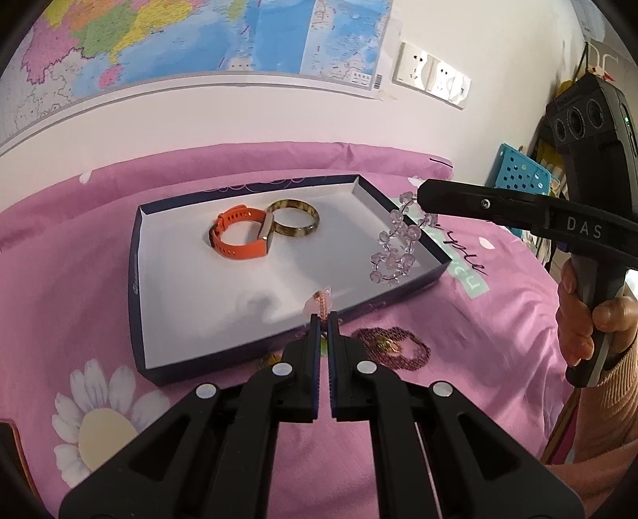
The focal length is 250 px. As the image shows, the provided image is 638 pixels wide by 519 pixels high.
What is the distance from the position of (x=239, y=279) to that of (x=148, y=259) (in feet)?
0.316

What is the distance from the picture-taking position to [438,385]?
66 millimetres

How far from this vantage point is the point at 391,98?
374 mm

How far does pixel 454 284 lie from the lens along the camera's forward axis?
0.836ft

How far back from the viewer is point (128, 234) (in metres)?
0.206

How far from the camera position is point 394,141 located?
0.453 meters

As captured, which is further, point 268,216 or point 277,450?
point 268,216

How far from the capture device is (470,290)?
25.2 cm

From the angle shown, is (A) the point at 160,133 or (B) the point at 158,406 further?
(A) the point at 160,133

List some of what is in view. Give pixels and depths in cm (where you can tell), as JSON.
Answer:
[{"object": "dark blue tray", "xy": [136, 279], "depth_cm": 15.7}, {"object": "orange watch band", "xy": [239, 236]}, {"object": "dark purple bead chain", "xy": [394, 347]}, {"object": "blue perforated basket", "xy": [518, 171], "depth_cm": 60.2}, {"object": "olive mottled bangle", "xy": [293, 217]}]

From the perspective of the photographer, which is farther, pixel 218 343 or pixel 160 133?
pixel 160 133

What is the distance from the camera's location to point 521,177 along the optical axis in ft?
1.968

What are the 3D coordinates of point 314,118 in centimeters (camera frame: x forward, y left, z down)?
(35.1, 1.0, -22.5)

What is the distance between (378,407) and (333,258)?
0.192 meters

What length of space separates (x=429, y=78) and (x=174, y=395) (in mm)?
597

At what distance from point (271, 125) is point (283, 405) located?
1.206ft

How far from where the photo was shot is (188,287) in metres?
0.185

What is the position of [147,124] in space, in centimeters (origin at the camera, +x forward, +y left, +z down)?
(23.4, 23.7, -18.1)
